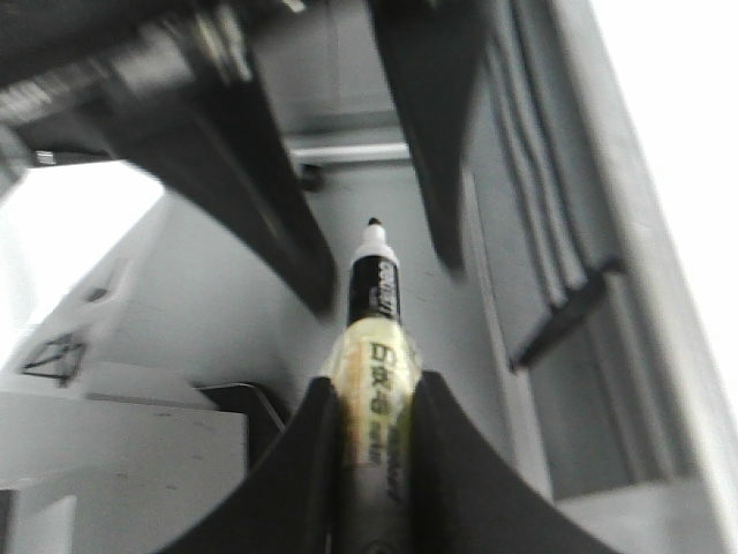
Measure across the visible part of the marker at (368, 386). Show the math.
Real size ~ 1.6 cm
Edges: (334, 386), (414, 386)
Apparent size = 414 - 334 = 80 px
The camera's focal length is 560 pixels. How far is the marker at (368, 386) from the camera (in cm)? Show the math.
Distance = focal length * real size / apparent size = 560 * 1.6 / 80 = 11.2 cm
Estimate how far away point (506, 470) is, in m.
0.082
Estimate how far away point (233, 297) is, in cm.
113.7
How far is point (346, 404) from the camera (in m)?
0.106
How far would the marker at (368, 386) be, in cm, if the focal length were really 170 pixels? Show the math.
Distance = focal length * real size / apparent size = 170 * 1.6 / 80 = 3.4 cm
